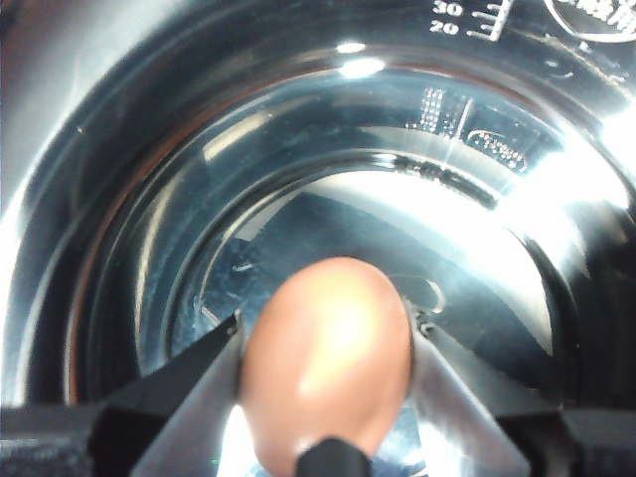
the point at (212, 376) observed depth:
104 mm
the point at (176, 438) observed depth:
87 mm
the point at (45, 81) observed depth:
109 mm
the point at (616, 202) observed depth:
130 mm
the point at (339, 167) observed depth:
181 mm
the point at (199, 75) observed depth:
133 mm
